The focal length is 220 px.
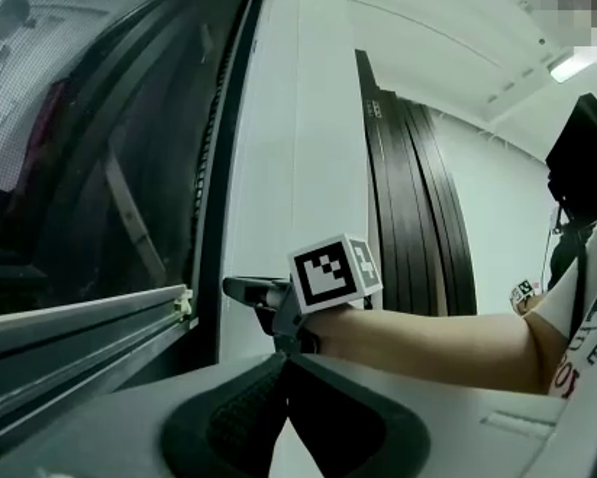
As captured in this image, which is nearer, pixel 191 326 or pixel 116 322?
pixel 116 322

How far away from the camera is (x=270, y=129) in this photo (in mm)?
379

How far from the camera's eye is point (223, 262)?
0.324m

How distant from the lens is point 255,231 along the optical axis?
34.9cm

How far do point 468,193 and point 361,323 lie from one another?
2169 mm

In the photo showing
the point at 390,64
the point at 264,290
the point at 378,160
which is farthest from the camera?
the point at 390,64

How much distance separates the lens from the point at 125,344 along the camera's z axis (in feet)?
0.394

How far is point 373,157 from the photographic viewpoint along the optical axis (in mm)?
465

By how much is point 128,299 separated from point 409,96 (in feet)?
7.410

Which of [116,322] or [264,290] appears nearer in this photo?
[116,322]

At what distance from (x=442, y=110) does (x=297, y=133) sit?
2.111 m

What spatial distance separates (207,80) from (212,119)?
6.5 cm

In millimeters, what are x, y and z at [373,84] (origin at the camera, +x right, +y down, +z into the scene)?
(200, -404, 499)

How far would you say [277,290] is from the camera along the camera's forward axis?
0.242 metres

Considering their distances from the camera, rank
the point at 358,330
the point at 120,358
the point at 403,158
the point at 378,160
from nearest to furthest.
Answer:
the point at 120,358, the point at 358,330, the point at 378,160, the point at 403,158

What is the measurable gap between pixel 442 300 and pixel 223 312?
1.914 ft

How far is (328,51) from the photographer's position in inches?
17.17

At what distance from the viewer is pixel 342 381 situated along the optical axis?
7.5cm

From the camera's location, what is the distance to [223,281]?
286 millimetres

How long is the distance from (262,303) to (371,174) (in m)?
0.366

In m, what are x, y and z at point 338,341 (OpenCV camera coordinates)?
(0.041, 0.102, 0.205)

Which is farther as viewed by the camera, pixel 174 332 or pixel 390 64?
pixel 390 64

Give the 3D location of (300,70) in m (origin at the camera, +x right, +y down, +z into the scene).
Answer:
(0.010, -0.369, 0.413)
